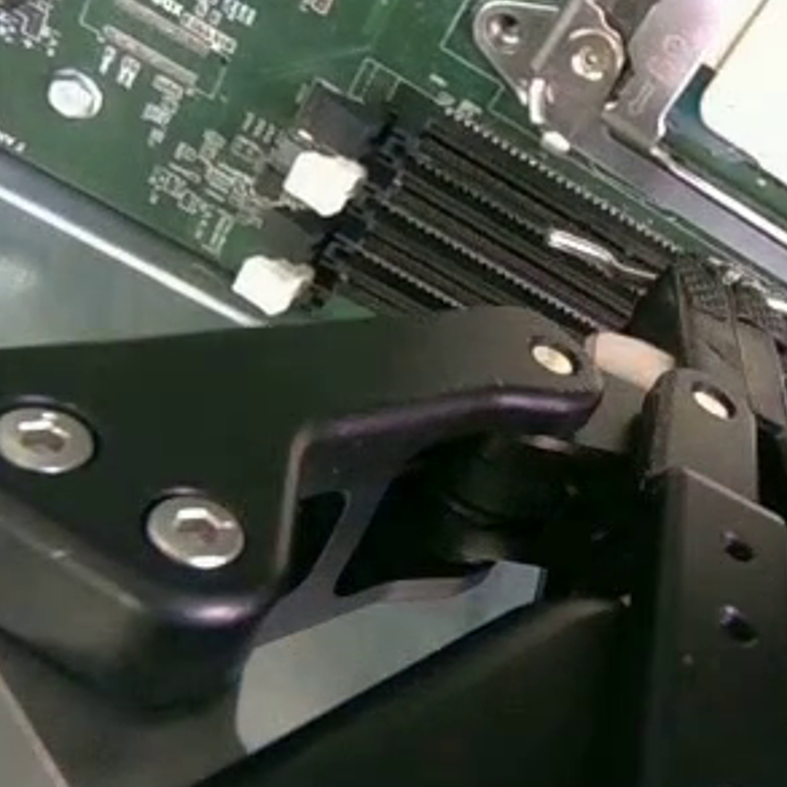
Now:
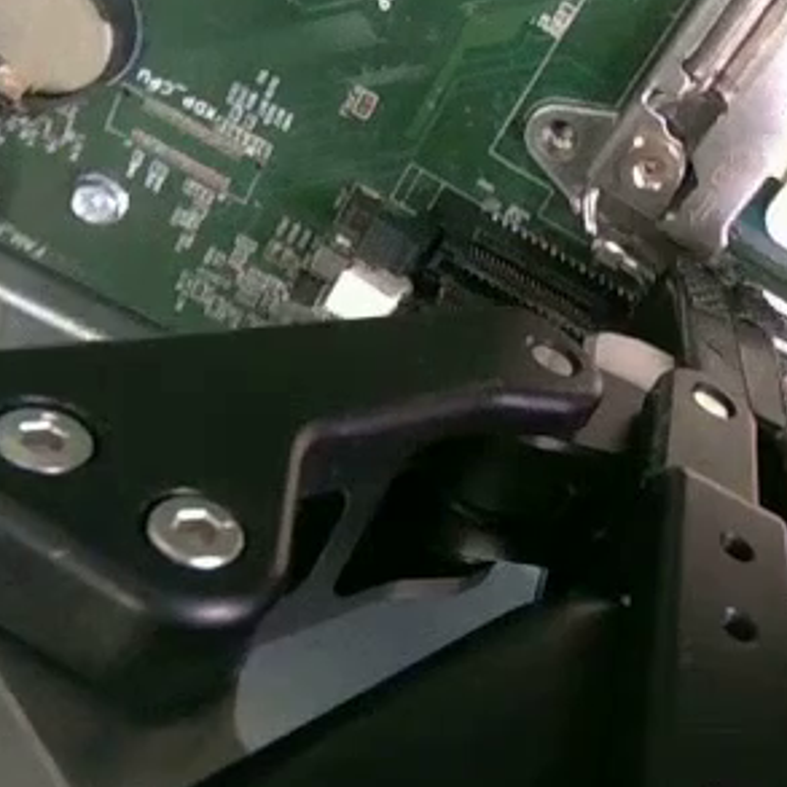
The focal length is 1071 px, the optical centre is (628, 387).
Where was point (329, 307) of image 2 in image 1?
[291, 193]
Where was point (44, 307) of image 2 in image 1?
[24, 199]
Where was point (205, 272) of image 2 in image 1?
[176, 167]
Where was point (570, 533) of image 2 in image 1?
on the gripper
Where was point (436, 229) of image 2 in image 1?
[389, 115]
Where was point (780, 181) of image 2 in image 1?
[713, 69]
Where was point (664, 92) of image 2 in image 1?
out of view
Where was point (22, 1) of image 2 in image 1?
out of view
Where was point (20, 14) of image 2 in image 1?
out of view
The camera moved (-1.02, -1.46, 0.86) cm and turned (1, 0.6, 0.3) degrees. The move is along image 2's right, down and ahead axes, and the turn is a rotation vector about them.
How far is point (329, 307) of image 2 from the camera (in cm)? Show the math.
Match in image 1: (291, 193)
Lens distortion: small
Corrected for the turn = (291, 193) rotated by (-1, -0.6, -0.3) degrees = (279, 213)
Parallax in y = 213 - 307 = -94 px
Pixels from centre = 213 - 387 = -174 px
Depth = (focal length * move down - pixels from centre * move ahead) / parallax = (1071 * (-1.46) - (-174) * 0.86) / (-94) = (-1563.66 - (-149.64)) / (-94) = -1414.02 / (-94) = 15.0 cm
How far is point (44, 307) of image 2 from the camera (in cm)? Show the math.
Match in image 1: (24, 199)
Lens distortion: small
Corrected for the turn = (24, 199) rotated by (-1, -0.6, -0.3) degrees = (10, 220)
Parallax in y = 220 - 307 = -87 px
Pixels from centre = 220 - 387 = -167 px
Depth = (focal length * move down - pixels from centre * move ahead) / parallax = (1071 * (-1.46) - (-167) * 0.86) / (-87) = (-1563.66 - (-143.62)) / (-87) = -1420.04 / (-87) = 16.3 cm
